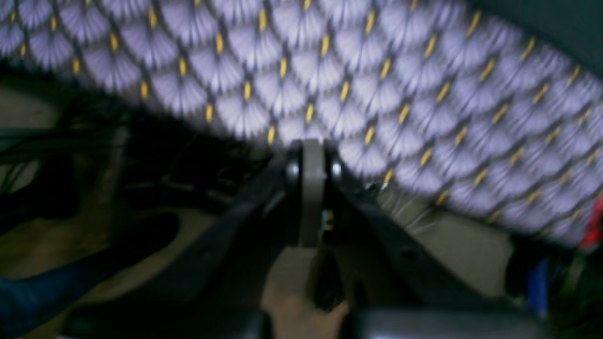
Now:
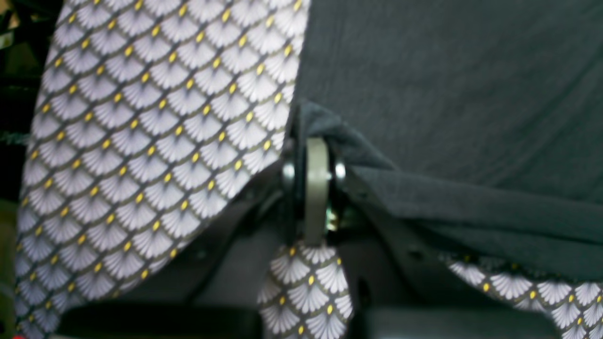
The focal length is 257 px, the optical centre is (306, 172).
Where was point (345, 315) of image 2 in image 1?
out of view
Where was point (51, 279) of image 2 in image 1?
out of view
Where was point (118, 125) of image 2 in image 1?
out of view
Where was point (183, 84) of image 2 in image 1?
out of view
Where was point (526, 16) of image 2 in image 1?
out of view
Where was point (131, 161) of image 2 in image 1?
out of view
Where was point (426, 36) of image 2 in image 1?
out of view
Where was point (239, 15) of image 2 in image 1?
out of view
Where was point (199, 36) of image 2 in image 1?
out of view
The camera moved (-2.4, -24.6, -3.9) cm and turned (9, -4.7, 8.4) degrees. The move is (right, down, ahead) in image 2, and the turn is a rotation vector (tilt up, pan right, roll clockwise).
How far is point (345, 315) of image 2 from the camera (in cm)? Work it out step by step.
Same point in image 1: out of view, so can't triangulate
Estimated depth ~ 20.3 cm
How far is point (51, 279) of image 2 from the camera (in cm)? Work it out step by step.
Same point in image 1: out of view, so can't triangulate
Estimated depth ~ 21.3 cm
